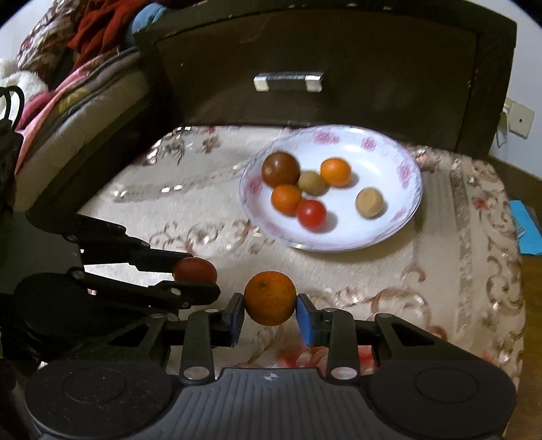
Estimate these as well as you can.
Comparing the point at [294, 350] with the point at [452, 345], the nearer to the camera is the point at [452, 345].
From the camera's viewpoint, the closer of the point at [472, 350] and the point at [191, 333] is the point at [191, 333].
The depth of the point at [341, 77] is 9.9 in.
Seen from the camera, the point at [356, 326] lies at a depth of 3.4 in.
